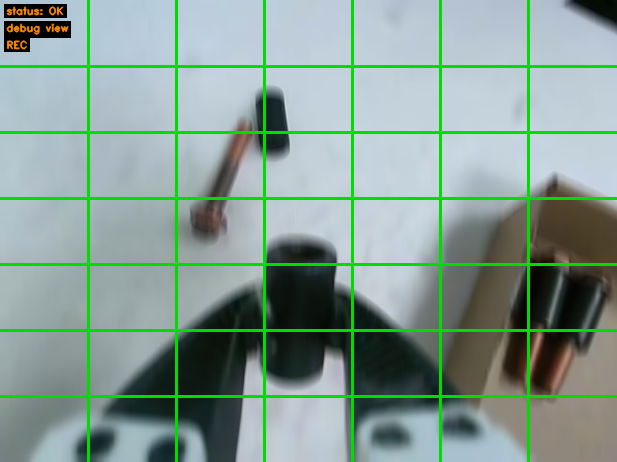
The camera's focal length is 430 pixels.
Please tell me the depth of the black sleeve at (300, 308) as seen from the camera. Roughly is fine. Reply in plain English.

Estimated at 0.12 meters.

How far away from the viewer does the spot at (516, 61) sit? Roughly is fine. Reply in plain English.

Estimated at 0.31 meters.

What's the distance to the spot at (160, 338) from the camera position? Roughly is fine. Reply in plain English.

It's about 0.22 meters away.

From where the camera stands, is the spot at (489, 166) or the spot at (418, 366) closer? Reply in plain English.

The spot at (418, 366), by the look of it.

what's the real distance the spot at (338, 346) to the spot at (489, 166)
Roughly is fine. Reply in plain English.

Somewhere around 0.20 meters.

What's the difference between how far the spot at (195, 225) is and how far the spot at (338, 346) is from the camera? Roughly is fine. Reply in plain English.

My estimate is 0.11 meters.

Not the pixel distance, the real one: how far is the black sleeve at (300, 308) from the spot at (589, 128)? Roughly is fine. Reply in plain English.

Estimated: 0.27 meters.

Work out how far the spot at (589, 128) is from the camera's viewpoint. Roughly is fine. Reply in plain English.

About 0.30 meters from the camera.

